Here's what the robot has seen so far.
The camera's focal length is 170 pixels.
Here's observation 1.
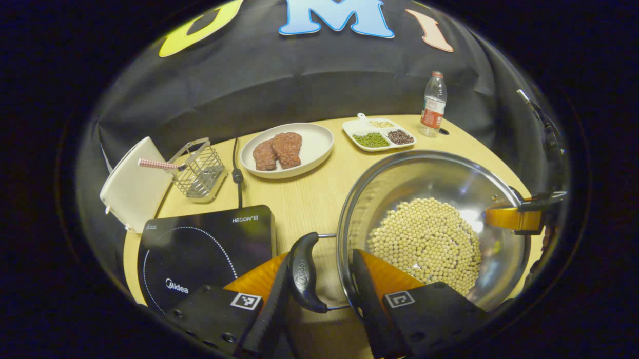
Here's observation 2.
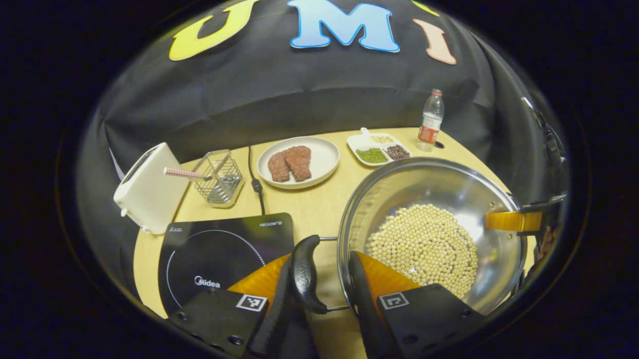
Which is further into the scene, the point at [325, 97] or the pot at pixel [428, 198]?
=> the point at [325, 97]
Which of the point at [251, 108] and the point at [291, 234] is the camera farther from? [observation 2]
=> the point at [251, 108]
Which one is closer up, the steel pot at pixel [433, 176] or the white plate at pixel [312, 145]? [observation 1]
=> the steel pot
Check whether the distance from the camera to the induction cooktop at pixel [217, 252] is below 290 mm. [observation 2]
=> yes
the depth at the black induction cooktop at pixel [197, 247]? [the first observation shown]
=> approximately 140 mm
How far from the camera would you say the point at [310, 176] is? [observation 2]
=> approximately 376 mm
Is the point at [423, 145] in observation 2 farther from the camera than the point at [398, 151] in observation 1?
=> yes
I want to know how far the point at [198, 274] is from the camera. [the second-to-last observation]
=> approximately 113 mm
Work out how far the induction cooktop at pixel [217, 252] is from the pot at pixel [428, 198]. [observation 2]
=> approximately 348 mm
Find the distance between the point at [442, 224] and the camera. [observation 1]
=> approximately 179 mm
